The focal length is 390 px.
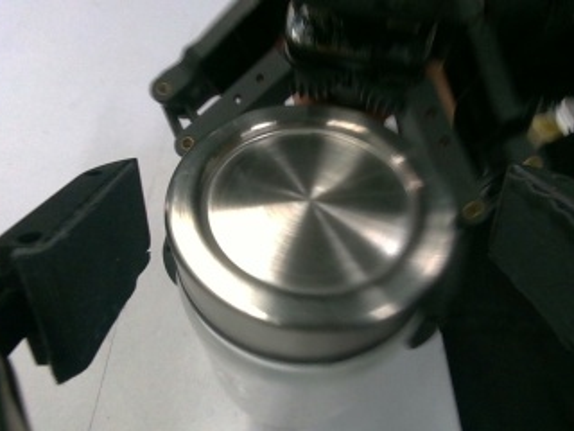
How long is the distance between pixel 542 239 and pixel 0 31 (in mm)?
496

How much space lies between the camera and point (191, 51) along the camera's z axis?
0.14m

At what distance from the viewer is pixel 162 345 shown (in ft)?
0.76

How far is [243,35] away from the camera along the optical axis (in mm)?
140

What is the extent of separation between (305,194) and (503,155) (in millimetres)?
67

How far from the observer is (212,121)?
139mm

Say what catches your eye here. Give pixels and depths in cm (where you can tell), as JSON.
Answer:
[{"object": "white bottle", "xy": [311, 378]}, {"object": "lid", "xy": [311, 216], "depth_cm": 9.9}]

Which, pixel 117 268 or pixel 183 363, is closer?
pixel 117 268

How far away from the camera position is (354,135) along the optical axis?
114 mm

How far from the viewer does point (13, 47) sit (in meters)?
0.38

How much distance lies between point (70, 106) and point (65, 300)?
1.081 feet

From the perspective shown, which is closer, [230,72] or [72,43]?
[230,72]

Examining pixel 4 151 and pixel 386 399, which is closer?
pixel 386 399

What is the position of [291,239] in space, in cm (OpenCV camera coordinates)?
(0.1, 0.6, 9.5)

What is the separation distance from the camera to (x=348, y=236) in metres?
0.10

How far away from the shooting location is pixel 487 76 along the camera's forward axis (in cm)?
12.0

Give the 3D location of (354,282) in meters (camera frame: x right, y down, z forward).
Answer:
(0.016, 0.016, 0.090)

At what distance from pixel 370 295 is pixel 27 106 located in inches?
14.28
